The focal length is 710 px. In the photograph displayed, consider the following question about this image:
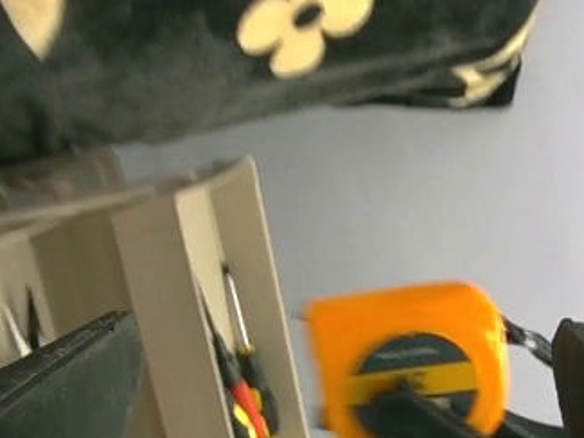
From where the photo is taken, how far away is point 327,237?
0.82m

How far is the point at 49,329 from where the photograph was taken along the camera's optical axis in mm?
458

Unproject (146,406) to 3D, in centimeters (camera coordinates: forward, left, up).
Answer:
(46.2, 9.4, -12.2)

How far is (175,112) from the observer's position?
1.844ft

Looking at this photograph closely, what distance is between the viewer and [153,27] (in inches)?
18.78

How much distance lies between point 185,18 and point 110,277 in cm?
17.7

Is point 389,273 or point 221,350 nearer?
point 221,350

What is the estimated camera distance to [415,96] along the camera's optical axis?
699 millimetres

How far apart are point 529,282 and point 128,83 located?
50.8cm

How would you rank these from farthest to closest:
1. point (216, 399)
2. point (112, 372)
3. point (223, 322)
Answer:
point (223, 322) > point (216, 399) > point (112, 372)

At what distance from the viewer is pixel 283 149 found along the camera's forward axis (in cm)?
81.4

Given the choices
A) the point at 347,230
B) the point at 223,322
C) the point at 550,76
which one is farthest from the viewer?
the point at 347,230

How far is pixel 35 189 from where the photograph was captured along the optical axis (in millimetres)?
492

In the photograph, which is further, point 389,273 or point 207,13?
point 389,273

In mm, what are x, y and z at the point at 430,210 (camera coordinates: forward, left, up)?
(796, -158, 9)

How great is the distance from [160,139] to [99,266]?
6.79 inches

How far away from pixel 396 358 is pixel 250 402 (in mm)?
356

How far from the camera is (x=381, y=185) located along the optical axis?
0.80 metres

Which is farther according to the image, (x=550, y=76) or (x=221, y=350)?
(x=550, y=76)

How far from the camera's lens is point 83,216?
1.486 feet

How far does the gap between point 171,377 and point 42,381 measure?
0.35 metres

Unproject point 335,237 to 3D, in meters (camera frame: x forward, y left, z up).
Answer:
(0.821, -0.051, -0.022)

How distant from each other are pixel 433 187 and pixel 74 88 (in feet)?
1.42
